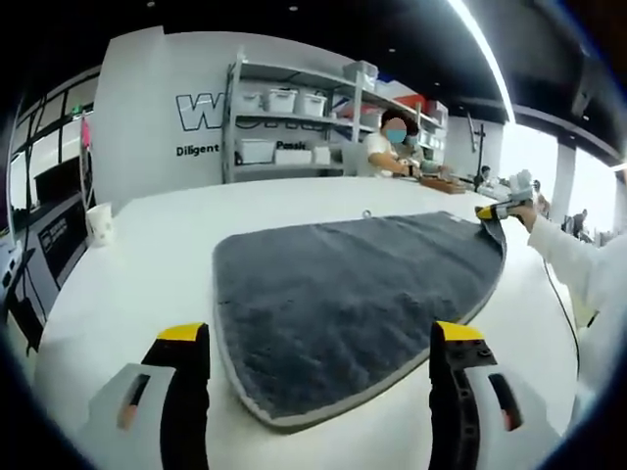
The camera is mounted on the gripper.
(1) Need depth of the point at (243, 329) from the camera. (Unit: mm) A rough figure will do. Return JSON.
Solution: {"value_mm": 173}
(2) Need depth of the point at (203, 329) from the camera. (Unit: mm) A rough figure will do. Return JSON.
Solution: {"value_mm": 95}
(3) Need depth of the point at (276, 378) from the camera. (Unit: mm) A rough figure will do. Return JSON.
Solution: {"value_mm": 133}
